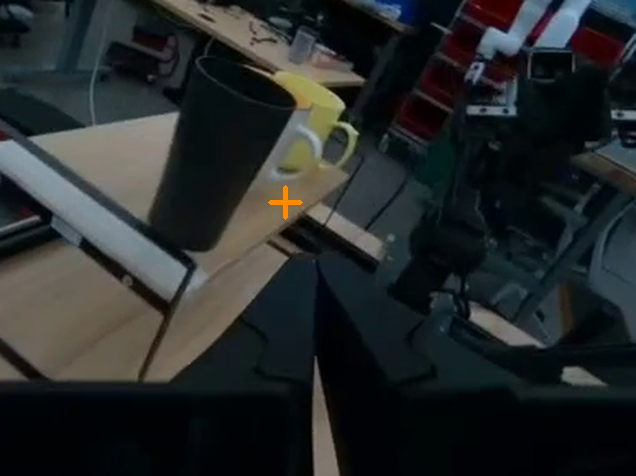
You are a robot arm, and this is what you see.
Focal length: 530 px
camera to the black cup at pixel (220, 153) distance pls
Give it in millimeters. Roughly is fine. 360
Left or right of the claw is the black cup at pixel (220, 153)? left
